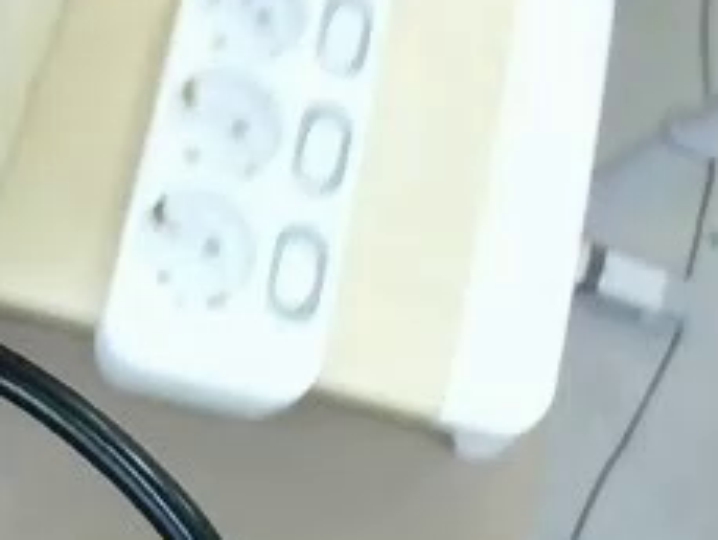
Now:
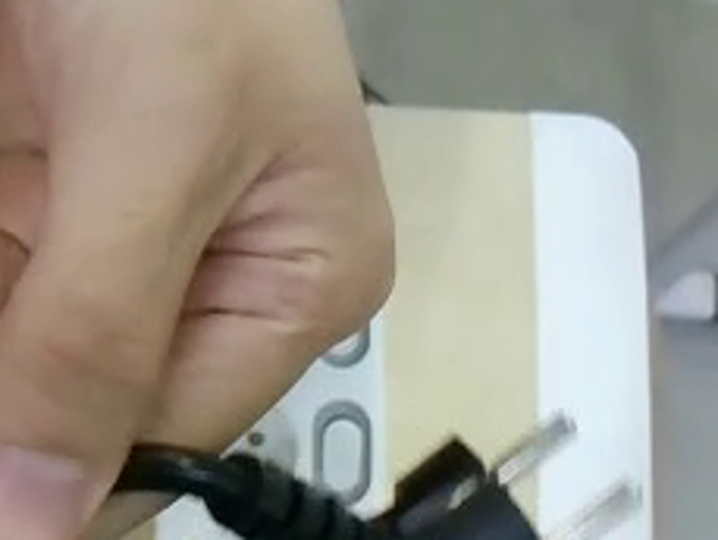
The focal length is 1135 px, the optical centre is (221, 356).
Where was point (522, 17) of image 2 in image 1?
out of view
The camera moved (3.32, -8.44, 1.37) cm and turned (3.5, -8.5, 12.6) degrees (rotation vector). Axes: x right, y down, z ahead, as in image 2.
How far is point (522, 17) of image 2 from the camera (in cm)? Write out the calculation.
Match in image 1: out of view, so can't triangulate
Estimated depth ~ 141.1 cm
